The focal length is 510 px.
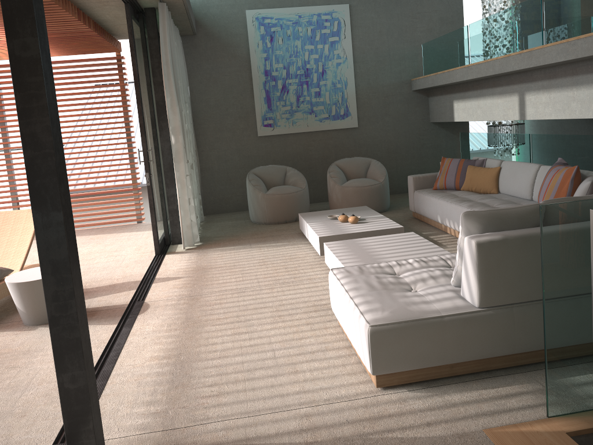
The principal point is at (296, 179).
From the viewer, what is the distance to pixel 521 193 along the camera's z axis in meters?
5.46

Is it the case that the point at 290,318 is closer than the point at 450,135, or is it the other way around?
the point at 290,318

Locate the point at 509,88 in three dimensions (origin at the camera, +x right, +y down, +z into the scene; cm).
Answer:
(266, -113, 639)

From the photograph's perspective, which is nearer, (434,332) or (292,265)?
(434,332)

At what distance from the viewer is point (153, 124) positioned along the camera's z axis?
6.39 meters

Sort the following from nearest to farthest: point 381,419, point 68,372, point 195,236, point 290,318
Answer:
point 68,372 < point 381,419 < point 290,318 < point 195,236

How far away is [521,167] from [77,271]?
478 centimetres

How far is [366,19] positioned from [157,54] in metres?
3.89

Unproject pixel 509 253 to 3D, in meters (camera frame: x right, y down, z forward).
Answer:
(1.10, 0.38, 2.65)

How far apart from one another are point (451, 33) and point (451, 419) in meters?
6.39

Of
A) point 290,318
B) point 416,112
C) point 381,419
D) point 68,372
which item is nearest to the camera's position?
point 68,372

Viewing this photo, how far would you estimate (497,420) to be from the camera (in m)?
2.33

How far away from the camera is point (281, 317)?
3799 millimetres

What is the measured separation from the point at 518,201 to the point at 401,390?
3.39 m

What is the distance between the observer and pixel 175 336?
3.61 metres

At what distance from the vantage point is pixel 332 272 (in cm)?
345

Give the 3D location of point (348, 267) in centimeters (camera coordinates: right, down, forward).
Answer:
(36, 61, 350)

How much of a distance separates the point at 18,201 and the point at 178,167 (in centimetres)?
369

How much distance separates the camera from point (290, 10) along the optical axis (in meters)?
8.41

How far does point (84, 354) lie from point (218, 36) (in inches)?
270

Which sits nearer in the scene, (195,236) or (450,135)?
(195,236)

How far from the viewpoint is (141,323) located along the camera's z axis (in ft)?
12.9

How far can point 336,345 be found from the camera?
10.7ft
